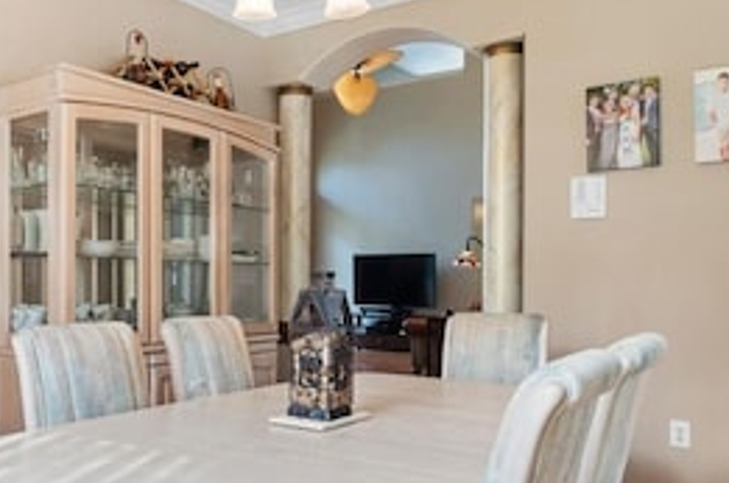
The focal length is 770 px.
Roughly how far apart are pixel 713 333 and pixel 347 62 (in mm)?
2449

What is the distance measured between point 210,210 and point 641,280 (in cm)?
190

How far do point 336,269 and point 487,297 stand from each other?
4.61 meters

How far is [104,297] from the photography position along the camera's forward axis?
9.79 ft

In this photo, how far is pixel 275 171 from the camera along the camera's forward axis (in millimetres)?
4054

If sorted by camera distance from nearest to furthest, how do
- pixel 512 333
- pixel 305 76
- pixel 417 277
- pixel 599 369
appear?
pixel 599 369 → pixel 512 333 → pixel 305 76 → pixel 417 277

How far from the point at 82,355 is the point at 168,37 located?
2.32 metres

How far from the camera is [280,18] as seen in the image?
4465 mm

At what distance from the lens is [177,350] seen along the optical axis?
232cm

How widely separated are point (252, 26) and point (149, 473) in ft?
11.9

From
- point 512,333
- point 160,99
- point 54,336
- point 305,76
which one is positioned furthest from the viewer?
point 305,76

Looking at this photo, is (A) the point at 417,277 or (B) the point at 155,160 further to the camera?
(A) the point at 417,277

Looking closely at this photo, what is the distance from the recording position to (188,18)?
4.01 meters

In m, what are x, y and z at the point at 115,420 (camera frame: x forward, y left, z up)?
(1.75, 0.60, -0.43)

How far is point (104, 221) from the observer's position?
9.85 feet

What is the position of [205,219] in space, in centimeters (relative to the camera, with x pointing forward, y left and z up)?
(353, 76, 10)

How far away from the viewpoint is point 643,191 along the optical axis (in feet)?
11.4

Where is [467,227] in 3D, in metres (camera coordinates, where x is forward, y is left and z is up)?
(7.76, -0.94, 0.11)

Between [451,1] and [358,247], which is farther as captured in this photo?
[358,247]

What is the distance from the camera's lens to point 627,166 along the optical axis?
351 cm

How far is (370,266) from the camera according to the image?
7.89 metres

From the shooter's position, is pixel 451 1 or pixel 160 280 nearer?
pixel 160 280

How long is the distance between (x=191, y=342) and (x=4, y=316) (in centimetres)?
99
